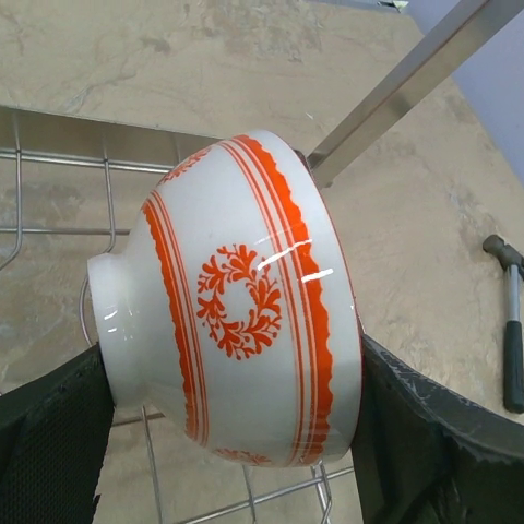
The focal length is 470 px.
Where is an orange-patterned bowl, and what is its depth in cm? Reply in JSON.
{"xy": [224, 297], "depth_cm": 10.9}
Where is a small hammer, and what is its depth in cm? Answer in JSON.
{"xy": [519, 270], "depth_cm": 45.2}
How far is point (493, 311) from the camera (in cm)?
41.5
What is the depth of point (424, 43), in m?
0.19
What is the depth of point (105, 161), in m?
0.22
